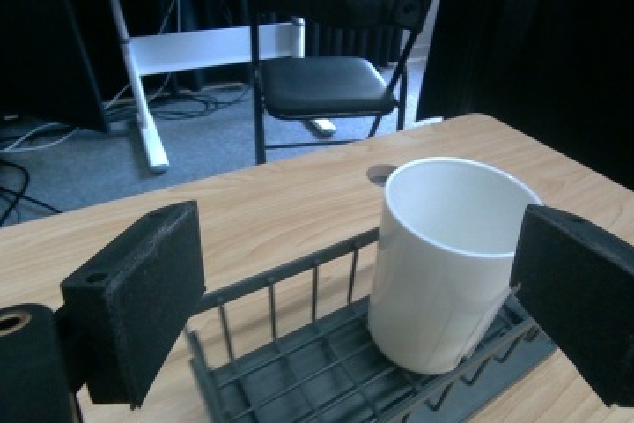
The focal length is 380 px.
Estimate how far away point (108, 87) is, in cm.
172.5
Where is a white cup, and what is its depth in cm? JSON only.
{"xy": [455, 201], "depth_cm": 20.9}
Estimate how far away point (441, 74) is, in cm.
137.3
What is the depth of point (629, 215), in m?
0.411
